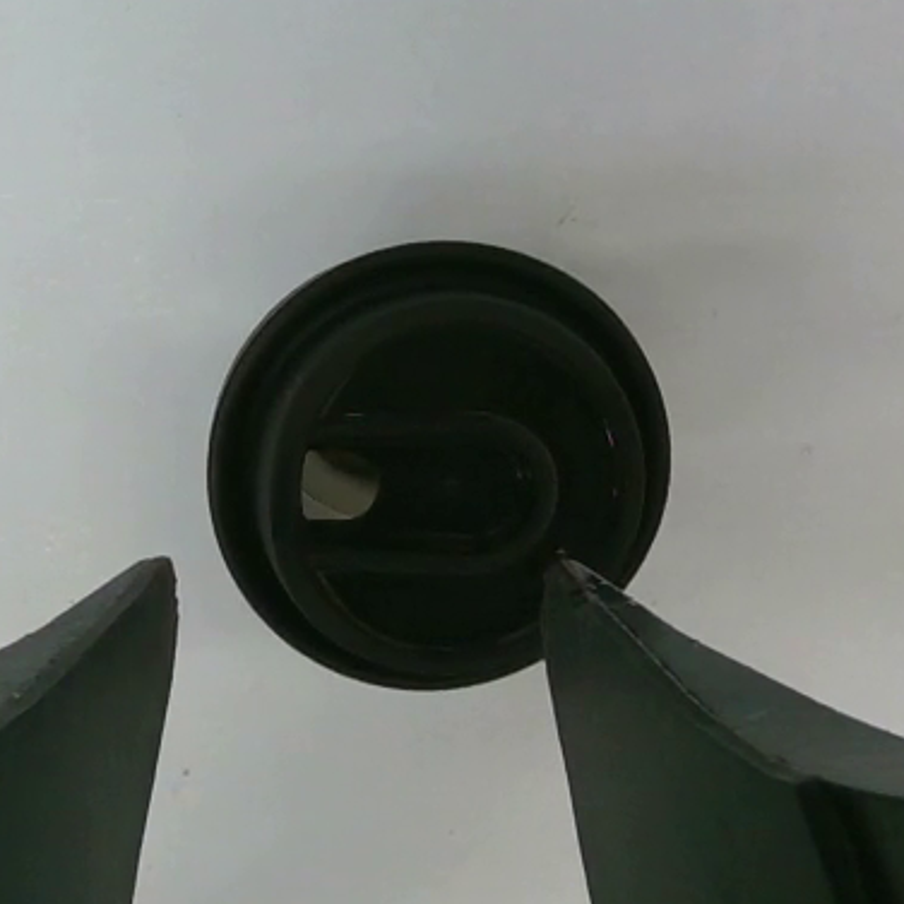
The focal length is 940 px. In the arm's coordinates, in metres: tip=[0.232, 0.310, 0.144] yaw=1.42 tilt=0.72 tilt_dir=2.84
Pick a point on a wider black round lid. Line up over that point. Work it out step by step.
Wider black round lid: pixel (441, 421)
Spot straight below the gripper: (343, 547)
Gap right in the image ≈ 0.017 m
Gap up in the image ≈ 0.023 m
Image right, in the arm's axes = (cos(yaw), sin(yaw)) = (cos(1.42), sin(1.42)) = (0.150, 0.989)
Image up, in the arm's axes = (-sin(yaw), cos(yaw)) = (-0.989, 0.150)
Move = gap right × image right + gap up × image up = 0.017 × (0.150, 0.989) + 0.023 × (-0.989, 0.150) = (-0.020, 0.020) m
Target = tip + move = (0.232, 0.310) + (-0.020, 0.020) = (0.212, 0.330) m
Distance to move = √((-0.020)² + 0.020²) = 0.028 m
Lined up before moving (within 0.02 m)? 0.028 ≥ 0.02, so no
